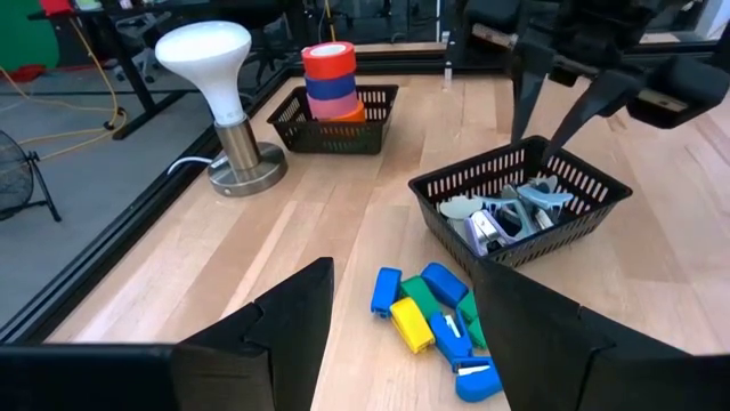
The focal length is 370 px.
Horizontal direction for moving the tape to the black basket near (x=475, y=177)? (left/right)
Right.
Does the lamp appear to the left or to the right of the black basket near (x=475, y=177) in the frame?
Left.
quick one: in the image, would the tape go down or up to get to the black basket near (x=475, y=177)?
Down.
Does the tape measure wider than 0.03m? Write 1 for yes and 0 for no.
1
